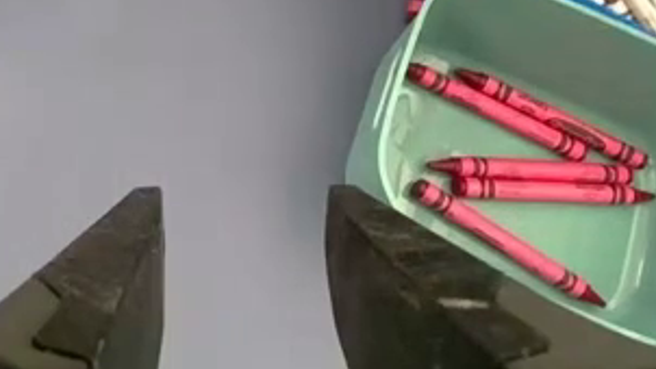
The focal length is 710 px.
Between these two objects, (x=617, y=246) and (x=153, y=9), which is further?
(x=617, y=246)

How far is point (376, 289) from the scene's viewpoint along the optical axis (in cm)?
9.2

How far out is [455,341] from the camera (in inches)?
2.92

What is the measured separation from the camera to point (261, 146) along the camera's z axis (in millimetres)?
292

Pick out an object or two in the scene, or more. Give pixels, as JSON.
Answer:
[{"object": "teal tray", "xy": [400, 111]}]

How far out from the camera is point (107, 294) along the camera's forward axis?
0.230 ft

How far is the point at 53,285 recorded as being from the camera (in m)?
0.071

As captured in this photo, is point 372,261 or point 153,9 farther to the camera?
point 153,9

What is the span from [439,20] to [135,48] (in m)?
0.122

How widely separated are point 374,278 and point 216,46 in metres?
0.217

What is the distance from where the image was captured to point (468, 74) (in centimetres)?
31.7

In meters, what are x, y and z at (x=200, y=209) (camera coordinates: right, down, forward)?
(-0.051, 0.010, 0.280)

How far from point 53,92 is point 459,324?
0.766 feet

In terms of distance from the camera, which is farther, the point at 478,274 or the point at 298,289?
the point at 298,289

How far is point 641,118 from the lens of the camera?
0.330 meters

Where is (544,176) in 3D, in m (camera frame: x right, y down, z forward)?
(0.087, -0.004, 0.319)

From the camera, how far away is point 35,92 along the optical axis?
264 mm

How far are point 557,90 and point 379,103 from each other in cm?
10.6
